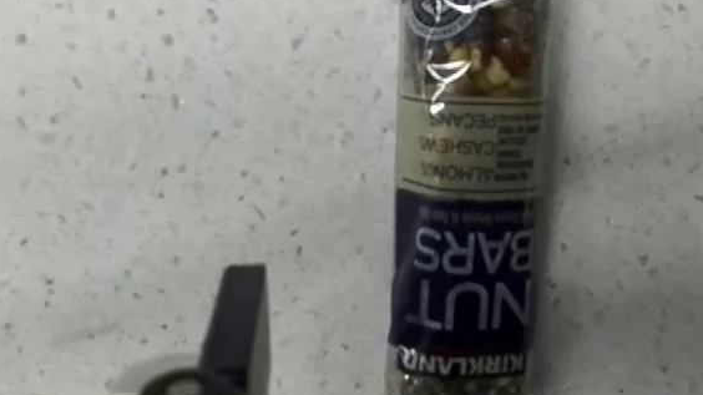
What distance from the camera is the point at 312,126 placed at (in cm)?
22.5

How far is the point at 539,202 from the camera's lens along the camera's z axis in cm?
23.3

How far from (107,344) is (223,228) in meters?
0.043

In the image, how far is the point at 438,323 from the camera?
8.58 inches

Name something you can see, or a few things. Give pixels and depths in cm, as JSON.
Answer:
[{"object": "nut bar", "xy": [469, 153], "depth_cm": 20.9}]

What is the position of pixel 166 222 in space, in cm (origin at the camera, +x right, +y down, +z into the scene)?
(-4.7, 0.6, 22.8)

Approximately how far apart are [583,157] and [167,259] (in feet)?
0.356

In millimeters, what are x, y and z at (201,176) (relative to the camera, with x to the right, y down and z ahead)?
(-38, -5, 226)

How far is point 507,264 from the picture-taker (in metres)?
0.217

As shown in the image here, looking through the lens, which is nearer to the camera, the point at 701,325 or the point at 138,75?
the point at 138,75

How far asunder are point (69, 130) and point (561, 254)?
0.128 m

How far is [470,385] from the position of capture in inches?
8.79

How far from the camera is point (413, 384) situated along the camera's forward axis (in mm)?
225

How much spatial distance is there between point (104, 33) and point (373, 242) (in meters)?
0.084

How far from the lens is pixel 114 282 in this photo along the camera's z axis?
0.231 meters

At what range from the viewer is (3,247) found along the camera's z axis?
22.7cm
